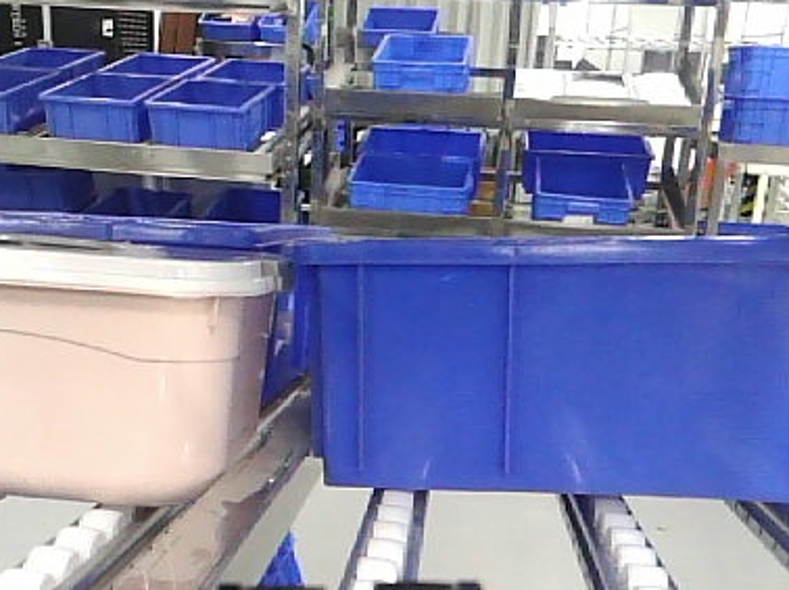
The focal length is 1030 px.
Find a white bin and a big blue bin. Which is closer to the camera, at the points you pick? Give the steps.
White bin: pixel (17, 363), depth ≈ 59.7 cm
Big blue bin: pixel (641, 363), depth ≈ 67.1 cm
Comparison: 59.7 < 67.1
Closer to the camera: white bin
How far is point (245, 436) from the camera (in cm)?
67.3
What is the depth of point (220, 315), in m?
0.592
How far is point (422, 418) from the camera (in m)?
0.700
